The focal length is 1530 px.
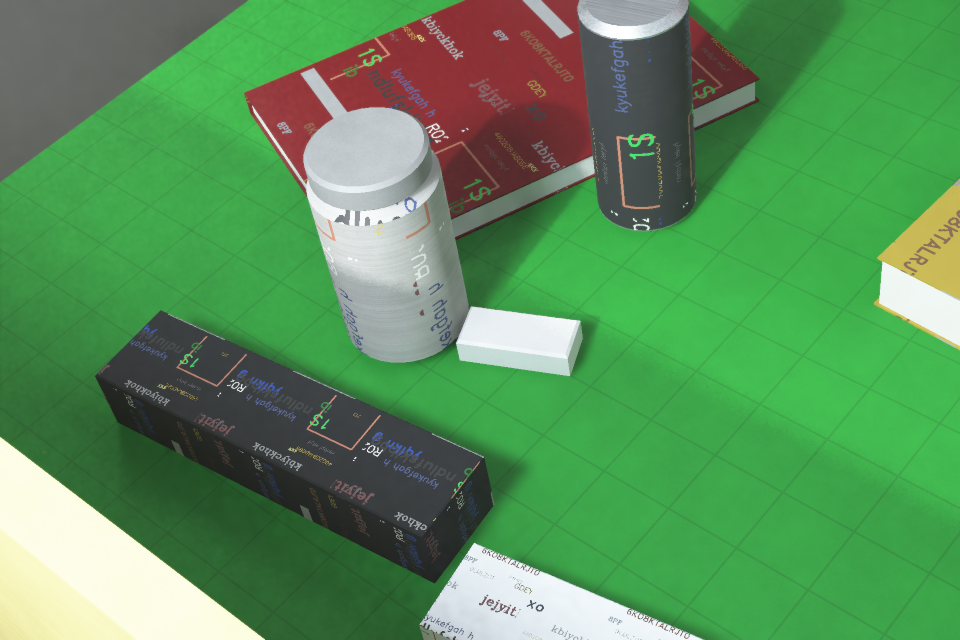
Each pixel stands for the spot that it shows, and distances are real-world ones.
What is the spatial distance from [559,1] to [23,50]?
0.450 m

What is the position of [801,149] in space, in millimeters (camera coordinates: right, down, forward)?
(176, -93, 837)

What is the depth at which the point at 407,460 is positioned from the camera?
680 millimetres

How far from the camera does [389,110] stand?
71.5 cm

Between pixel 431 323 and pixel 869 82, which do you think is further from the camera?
pixel 869 82

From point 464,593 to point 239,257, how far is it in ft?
0.934

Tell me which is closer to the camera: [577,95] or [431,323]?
[431,323]

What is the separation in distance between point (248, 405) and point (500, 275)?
16.1 cm

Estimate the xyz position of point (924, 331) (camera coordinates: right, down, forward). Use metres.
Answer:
(0.215, 0.006, 0.739)

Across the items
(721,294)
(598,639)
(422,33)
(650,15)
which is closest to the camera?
(598,639)

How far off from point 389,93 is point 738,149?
205 millimetres

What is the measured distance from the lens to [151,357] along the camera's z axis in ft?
2.441

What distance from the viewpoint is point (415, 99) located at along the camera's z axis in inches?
34.84

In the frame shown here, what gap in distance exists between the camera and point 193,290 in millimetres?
826

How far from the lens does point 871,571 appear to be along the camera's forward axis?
25.74 inches

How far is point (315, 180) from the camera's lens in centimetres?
69.1

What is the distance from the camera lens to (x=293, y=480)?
0.690 m
